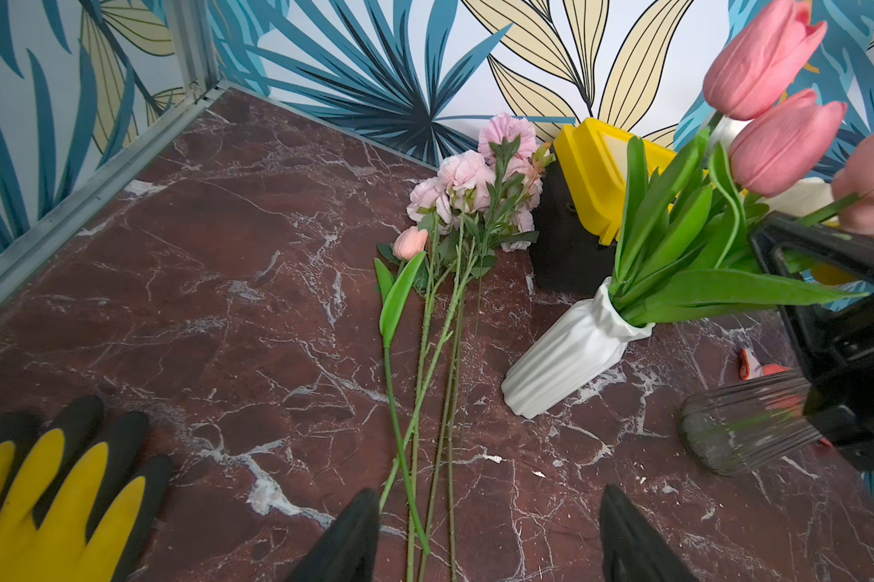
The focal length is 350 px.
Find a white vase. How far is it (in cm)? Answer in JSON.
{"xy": [583, 343], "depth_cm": 29.5}
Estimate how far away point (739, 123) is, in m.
0.19
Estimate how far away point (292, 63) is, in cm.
49.5
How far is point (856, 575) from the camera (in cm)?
48.1
